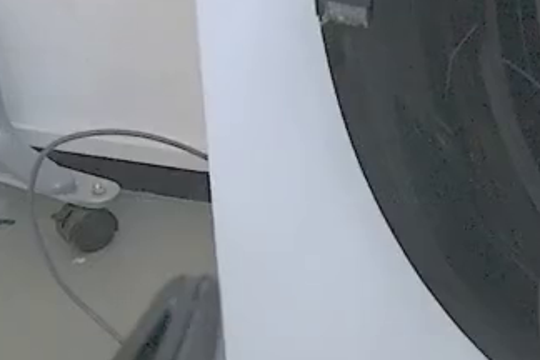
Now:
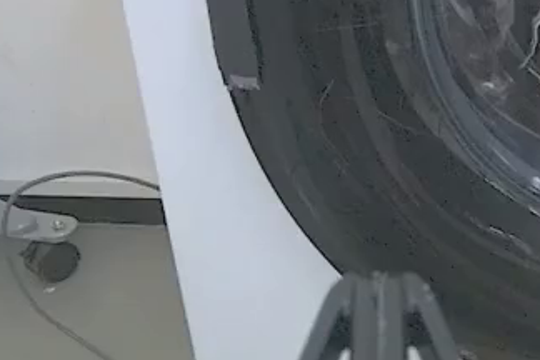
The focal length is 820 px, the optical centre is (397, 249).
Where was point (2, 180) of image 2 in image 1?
[44, 132]
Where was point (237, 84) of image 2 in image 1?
[335, 15]
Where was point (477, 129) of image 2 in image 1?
out of view
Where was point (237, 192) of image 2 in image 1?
[308, 173]
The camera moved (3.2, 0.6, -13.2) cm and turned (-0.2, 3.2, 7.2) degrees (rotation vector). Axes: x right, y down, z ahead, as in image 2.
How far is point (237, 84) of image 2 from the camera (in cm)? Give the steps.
In image 1: (335, 15)
Lens distortion: small
Without the rotation = (335, 15) rotated by (0.2, -3.2, -7.2) degrees = (259, 23)
Disparity in y = 23 - 84 = -61 px
Pixels from centre = 23 - 249 = -226 px
Depth = (focal length * move down - pixels from centre * move ahead) / disparity = (820 * 0.6 - (-226) * (-13.2)) / (-61) = (492 - 2983.2) / (-61) = -2491.2 / (-61) = 40.8 cm
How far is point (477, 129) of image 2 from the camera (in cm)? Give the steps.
In image 1: out of view, so can't triangulate
Depth by eye: about 47.2 cm
